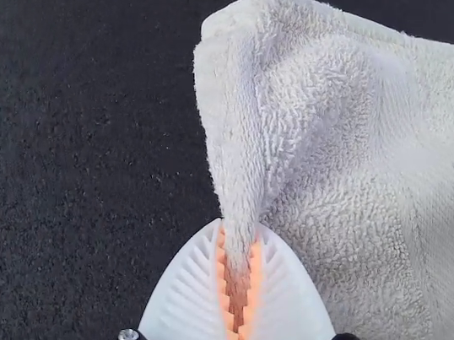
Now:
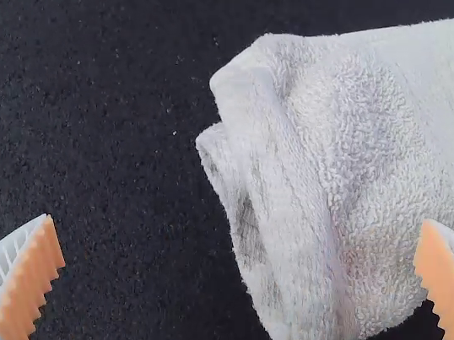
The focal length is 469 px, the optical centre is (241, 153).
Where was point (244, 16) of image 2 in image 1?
out of view
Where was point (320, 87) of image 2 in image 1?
moved
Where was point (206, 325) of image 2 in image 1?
out of view
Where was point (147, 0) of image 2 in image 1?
out of view
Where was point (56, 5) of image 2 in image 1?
out of view
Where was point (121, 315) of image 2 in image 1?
out of view
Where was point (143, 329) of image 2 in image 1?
out of view
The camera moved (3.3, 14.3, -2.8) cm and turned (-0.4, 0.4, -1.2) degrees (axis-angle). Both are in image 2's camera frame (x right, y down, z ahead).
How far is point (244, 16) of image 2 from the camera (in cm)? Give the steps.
Match in image 1: out of view, so can't triangulate
Depth: about 17.5 cm
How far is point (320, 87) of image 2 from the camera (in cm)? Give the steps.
Match in image 1: it moved, so can't triangulate
Depth: about 14.2 cm
